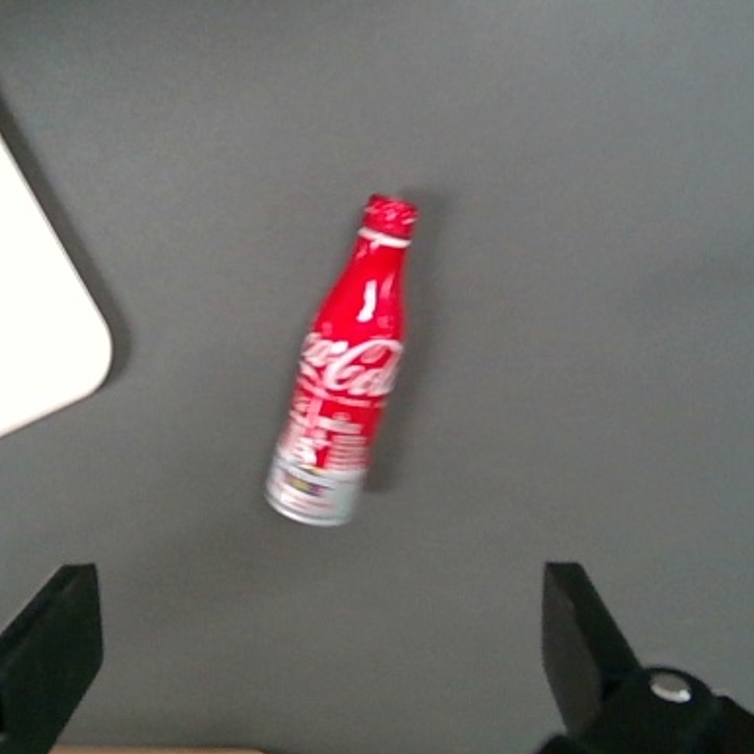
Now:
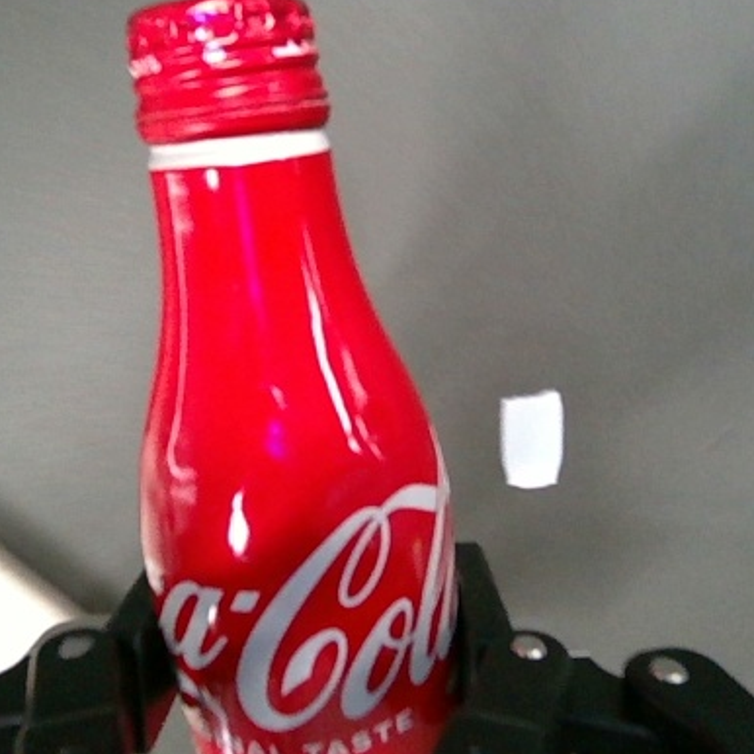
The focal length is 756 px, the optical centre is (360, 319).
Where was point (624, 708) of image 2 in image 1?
on the gripper
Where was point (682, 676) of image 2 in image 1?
on the gripper
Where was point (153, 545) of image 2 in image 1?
moved
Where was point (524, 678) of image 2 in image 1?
on the gripper
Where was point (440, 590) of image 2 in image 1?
moved
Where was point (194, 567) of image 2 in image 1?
moved
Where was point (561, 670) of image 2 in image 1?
on the gripper
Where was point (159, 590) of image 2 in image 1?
on the gripper
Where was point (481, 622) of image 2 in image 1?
on the gripper
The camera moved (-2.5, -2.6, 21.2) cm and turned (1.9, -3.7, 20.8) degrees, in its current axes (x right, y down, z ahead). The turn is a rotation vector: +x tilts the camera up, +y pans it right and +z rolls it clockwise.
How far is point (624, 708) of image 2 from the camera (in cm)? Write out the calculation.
Match in image 1: it moves with the camera, so can't triangulate
Depth ≈ 9.9 cm
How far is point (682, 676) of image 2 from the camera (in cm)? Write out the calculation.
Match in image 1: it moves with the camera, so can't triangulate
Depth ≈ 9.6 cm
